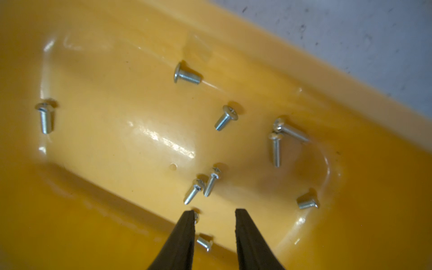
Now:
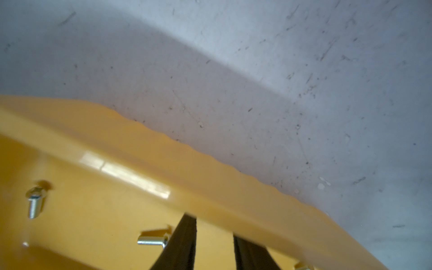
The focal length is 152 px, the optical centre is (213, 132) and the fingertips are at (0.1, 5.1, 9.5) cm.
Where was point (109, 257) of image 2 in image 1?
[113, 179]
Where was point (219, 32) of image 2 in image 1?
out of view
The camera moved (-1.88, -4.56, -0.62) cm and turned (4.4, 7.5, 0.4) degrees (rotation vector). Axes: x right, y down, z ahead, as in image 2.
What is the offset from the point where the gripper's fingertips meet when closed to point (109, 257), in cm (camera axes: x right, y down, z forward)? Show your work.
In image 1: (113, 179)
Lens distortion: small, but non-square pixels can throw off triangulation
Depth: about 12.1 cm
Right of the camera: about -8.3 cm
Down from the camera: about 9.3 cm
Offset = (right, down, depth) - fingertips = (-8.3, 9.3, 12.1) - (0.1, 5.1, 9.5) = (-8.4, 4.2, 2.6) cm
Between the fingers? no
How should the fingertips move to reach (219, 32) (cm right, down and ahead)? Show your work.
In image 1: out of view, so can't triangulate
Depth: about 9.1 cm
Right of the camera: about 0.4 cm
Down from the camera: about -5.6 cm
Offset = (right, down, depth) - fingertips = (0.4, -5.6, 9.1) - (0.1, 5.1, 9.5) = (0.3, -10.7, -0.4) cm
Between the fingers? no
